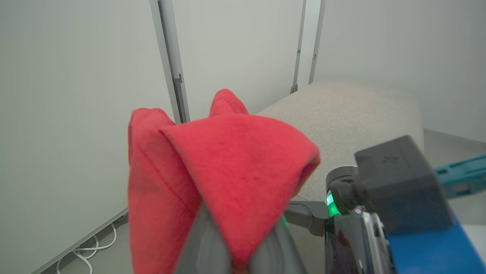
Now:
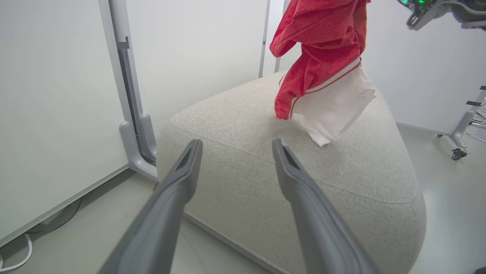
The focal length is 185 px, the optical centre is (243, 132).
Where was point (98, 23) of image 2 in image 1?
[160, 67]
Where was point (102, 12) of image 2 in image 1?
[163, 58]
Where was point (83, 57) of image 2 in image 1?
[150, 94]
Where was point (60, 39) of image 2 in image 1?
[135, 84]
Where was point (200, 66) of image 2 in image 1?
[238, 85]
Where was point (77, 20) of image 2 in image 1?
[146, 68]
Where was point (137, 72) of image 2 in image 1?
[187, 99]
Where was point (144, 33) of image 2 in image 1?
[193, 67]
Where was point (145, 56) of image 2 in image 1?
[194, 85]
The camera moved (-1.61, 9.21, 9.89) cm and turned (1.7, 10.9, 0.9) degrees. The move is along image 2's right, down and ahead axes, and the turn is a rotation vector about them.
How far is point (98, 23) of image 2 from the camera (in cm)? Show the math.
In image 1: (160, 67)
Lens distortion: too large to triangulate
Depth by eye ≈ 47.6 cm
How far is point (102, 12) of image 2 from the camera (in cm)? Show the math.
In image 1: (163, 58)
Lens distortion: too large to triangulate
Depth by eye ≈ 47.7 cm
